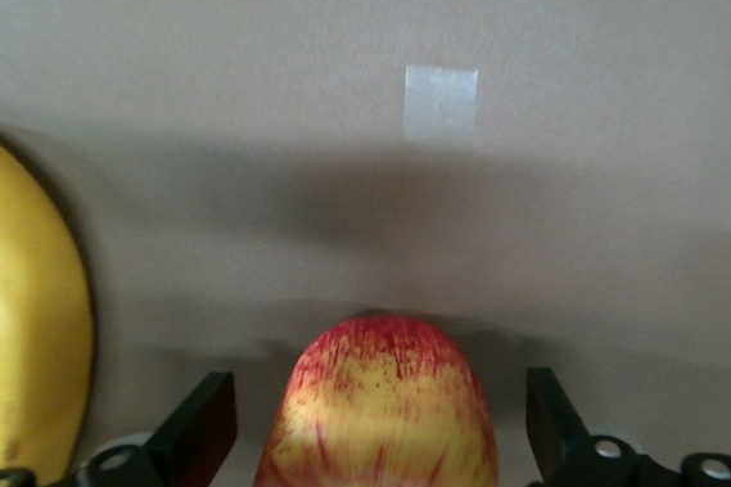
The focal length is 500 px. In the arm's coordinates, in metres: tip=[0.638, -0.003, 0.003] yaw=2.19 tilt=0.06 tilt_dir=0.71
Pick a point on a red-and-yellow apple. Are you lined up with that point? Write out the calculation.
Red-and-yellow apple: at (379, 406)
Where the gripper would land: (383, 381)
Offset right in the image ≈ 0.002 m
Offset up in the image ≈ 0.017 m (as if seen from straight overhead; perspective puts the point's pixel below the landing spot)
Image right, in the arm's axes = (cos(yaw), sin(yaw)) = (cos(2.19), sin(2.19)) = (-0.580, 0.814)
Image up, in the arm's axes = (-sin(yaw), cos(yaw)) = (-0.814, -0.580)
Move = offset right × image right + offset up × image up = 0.002 × (-0.580, 0.814) + 0.017 × (-0.814, -0.580) = (-0.015, -0.008) m
Goal = tip + move = (0.638, -0.003) + (-0.015, -0.008) = (0.623, -0.011) m
Length of the move = √((-0.015)² + (-0.008)²) = 0.017 m
Lined up (within 0.02 m)? 0.017 < 0.02, so yes
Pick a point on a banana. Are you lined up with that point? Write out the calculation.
Banana: at (40, 329)
Where the gripper would land: (383, 381)
Offset right in the image ≈ -0.101 m
Offset up in the image ≈ 0.025 m
Image right, in the arm's axes = (cos(yaw), sin(yaw)) = (cos(2.19), sin(2.19)) = (-0.580, 0.814)
Image up, in the arm's axes = (-sin(yaw), cos(yaw)) = (-0.814, -0.580)
Move = offset right × image right + offset up × image up = -0.101 × (-0.580, 0.814) + 0.025 × (-0.814, -0.580) = (0.038, -0.097) m
Goal = tip + move = (0.638, -0.003) + (0.038, -0.097) = (0.676, -0.100) m
Length of the move = √(0.038² + (-0.097)²) = 0.104 m
Lined up (within 0.02 m)? 0.104 ≥ 0.02, so no
